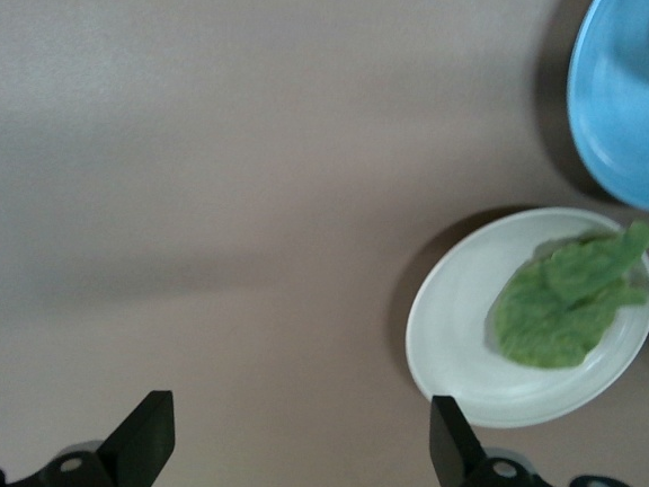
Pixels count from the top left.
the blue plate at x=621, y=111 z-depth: 298 millimeters
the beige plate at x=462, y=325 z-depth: 358 millimeters
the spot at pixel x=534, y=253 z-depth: 337 millimeters
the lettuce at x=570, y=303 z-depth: 343 millimeters
